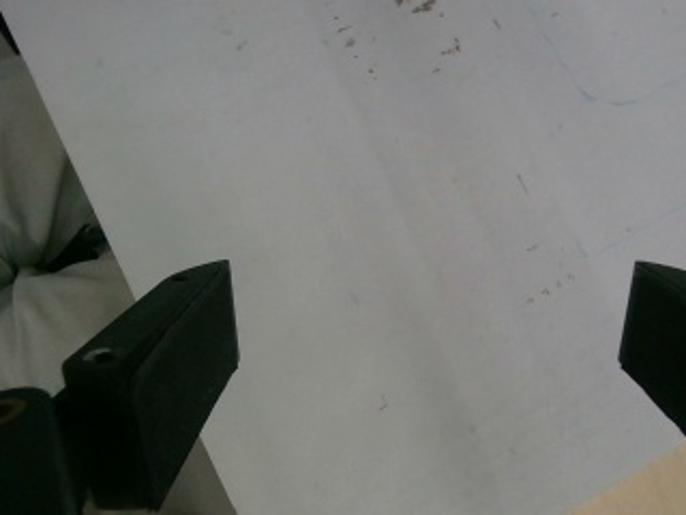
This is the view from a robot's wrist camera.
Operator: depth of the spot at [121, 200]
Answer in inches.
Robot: That's 11.4 in.
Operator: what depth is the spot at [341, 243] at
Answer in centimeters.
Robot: Looks like 28.1 cm.
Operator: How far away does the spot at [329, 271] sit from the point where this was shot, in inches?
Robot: Close to 11.0 in.
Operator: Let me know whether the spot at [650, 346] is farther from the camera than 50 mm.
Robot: yep
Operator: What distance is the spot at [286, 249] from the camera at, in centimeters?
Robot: Around 28.2 cm.
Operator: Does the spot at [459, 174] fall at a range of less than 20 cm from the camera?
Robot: nope
